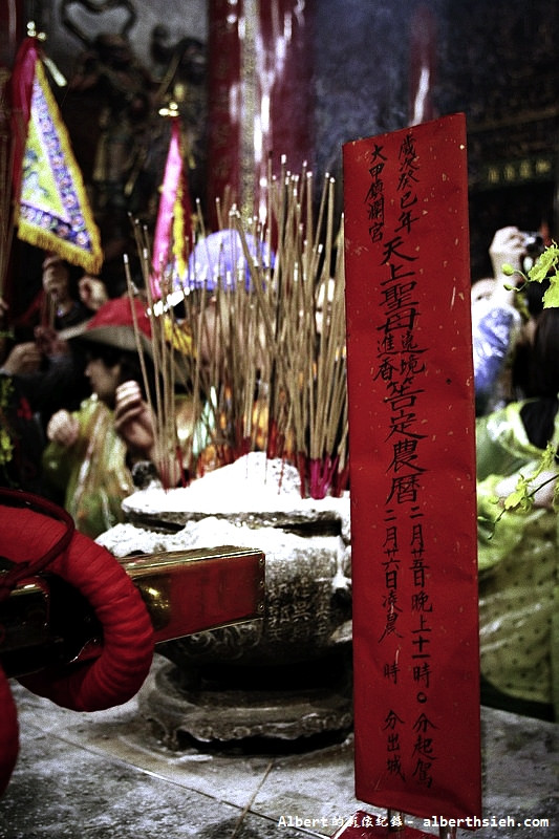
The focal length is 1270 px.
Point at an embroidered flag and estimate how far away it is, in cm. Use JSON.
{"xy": [47, 170], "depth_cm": 197.9}
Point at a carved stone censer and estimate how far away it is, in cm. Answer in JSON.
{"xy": [293, 621], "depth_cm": 134.7}
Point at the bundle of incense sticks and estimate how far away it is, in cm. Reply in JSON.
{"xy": [264, 344], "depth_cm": 148.6}
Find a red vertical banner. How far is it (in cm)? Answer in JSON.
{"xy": [411, 471], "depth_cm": 107.3}
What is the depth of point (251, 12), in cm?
212.4
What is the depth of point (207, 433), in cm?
152.4
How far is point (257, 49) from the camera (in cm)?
210.9
